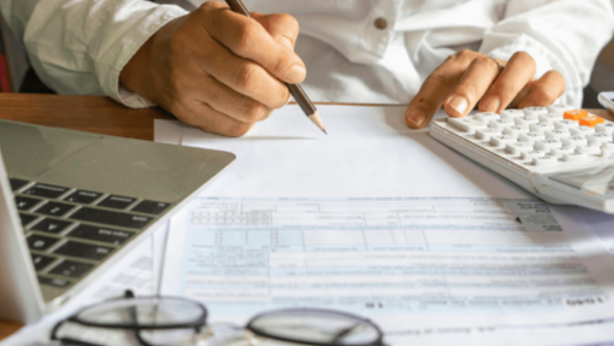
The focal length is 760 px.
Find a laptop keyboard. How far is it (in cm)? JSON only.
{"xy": [77, 227], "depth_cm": 36.9}
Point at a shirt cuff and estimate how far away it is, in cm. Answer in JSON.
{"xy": [132, 50], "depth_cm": 54.5}
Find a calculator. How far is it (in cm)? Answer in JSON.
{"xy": [569, 156], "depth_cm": 46.4}
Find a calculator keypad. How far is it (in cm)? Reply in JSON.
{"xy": [550, 136], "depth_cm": 49.6}
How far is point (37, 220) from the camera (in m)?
0.369
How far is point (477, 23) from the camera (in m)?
0.730
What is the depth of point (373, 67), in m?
0.702
